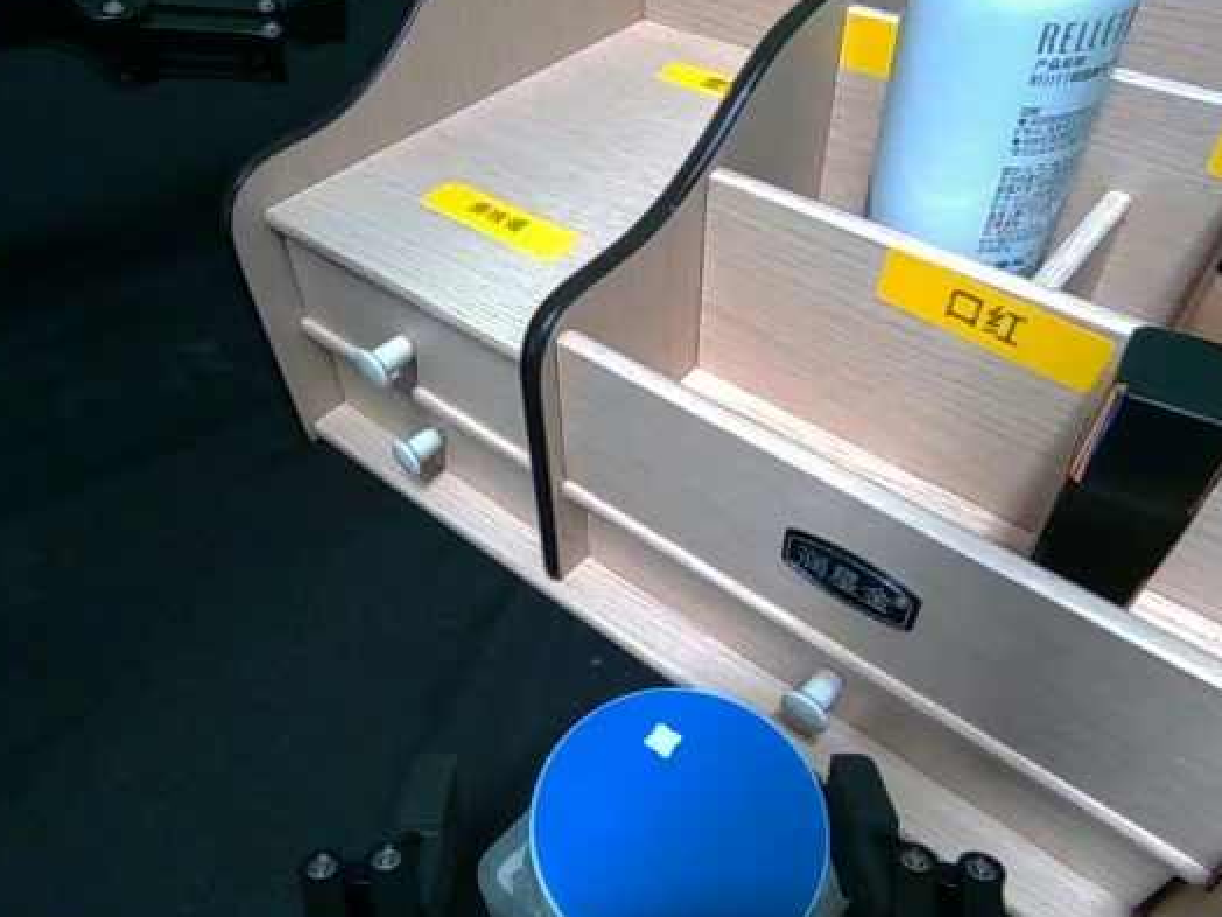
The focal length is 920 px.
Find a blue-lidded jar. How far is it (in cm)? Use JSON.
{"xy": [677, 841], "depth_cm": 16.1}
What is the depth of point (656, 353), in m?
0.24
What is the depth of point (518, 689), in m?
0.24
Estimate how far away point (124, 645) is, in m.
0.26
